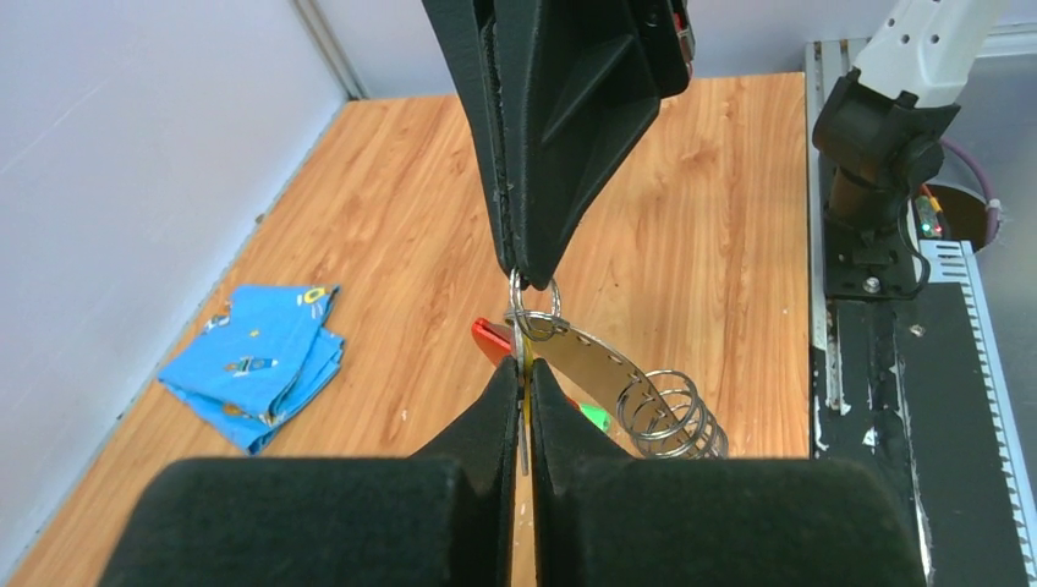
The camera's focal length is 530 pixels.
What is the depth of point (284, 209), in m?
0.769
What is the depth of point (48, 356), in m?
0.556
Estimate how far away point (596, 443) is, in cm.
8.8
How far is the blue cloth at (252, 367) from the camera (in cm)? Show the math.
Physical span ≈ 18.8 cm
Opposite edges: (206, 418), (327, 287)
Span in pixels = √((327 − 206)² + (418 − 287)²) = 178 px
Depth = focal length × physical span / span in pixels = 530 × 18.8 / 178 = 56.0 cm
